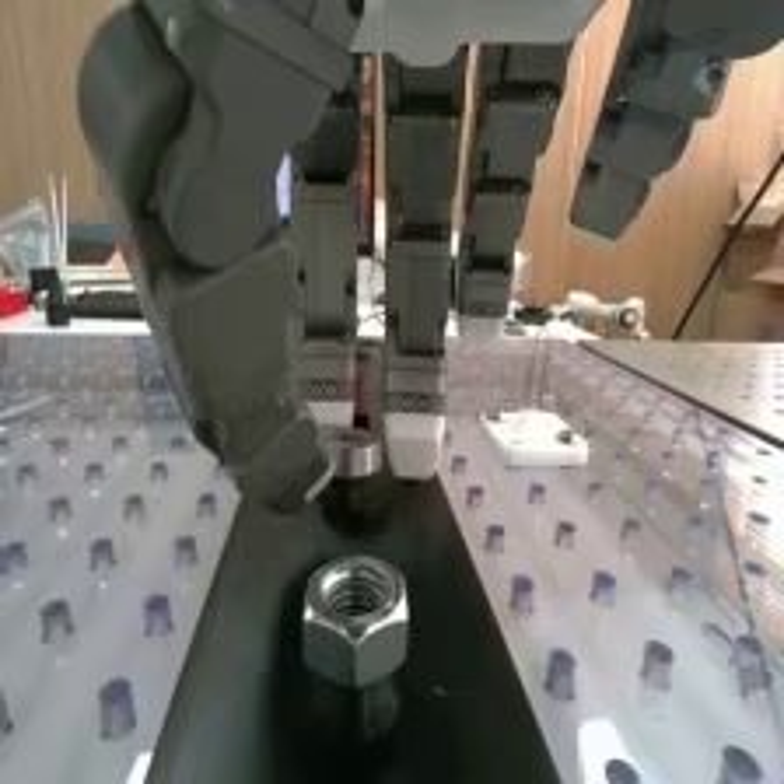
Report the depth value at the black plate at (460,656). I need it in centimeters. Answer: Its depth is about 9.9 centimeters.
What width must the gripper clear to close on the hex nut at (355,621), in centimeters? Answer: Around 1.8 centimeters, I'd say.
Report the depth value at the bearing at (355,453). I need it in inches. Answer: Looks like 5.7 inches.
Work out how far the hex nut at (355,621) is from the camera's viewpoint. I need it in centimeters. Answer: I'd estimate 8.0 centimeters.
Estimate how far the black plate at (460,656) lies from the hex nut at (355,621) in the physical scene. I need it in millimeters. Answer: They're about 30 millimeters apart.
